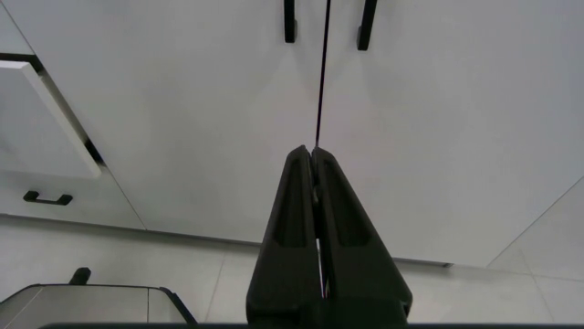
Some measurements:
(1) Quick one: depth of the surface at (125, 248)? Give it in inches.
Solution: Roughly 30.0 inches from the viewpoint.
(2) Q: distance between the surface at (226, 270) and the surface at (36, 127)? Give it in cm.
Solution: Estimated: 48.1 centimetres.
